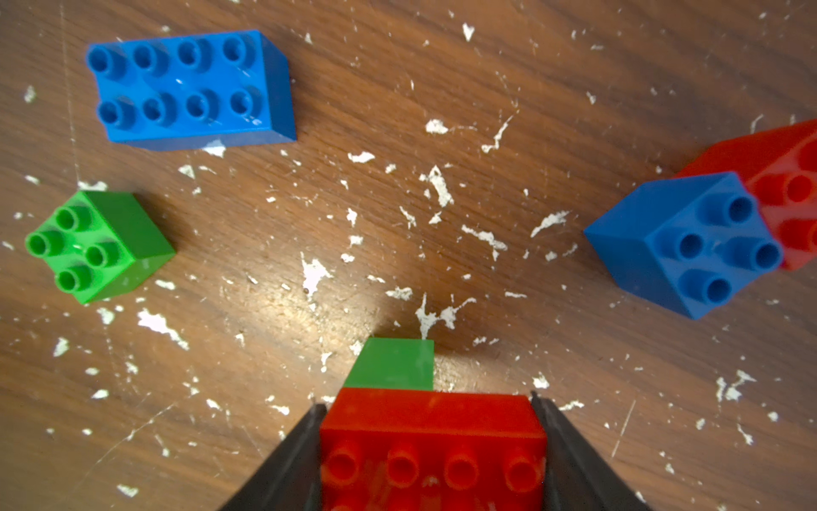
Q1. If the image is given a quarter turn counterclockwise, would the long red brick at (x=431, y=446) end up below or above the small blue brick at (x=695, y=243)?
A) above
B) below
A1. B)

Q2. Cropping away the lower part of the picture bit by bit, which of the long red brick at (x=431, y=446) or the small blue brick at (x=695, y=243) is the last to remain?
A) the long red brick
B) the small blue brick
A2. B)

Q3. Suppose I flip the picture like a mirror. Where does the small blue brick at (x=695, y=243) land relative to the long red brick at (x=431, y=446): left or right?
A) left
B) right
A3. A)

